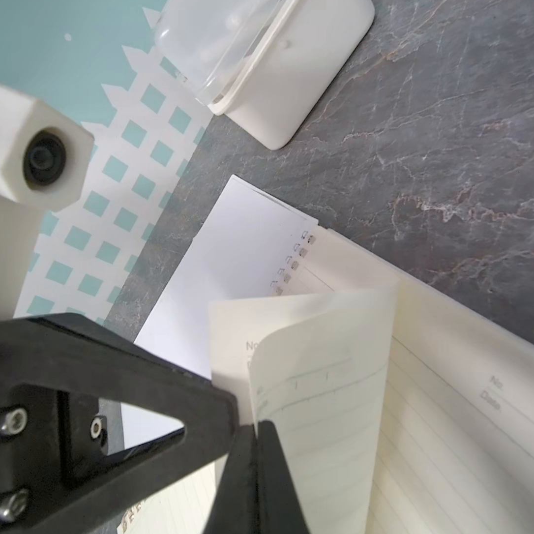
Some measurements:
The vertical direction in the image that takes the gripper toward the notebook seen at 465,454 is down.
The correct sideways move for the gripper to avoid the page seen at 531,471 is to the left.
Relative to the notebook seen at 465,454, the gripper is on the left.
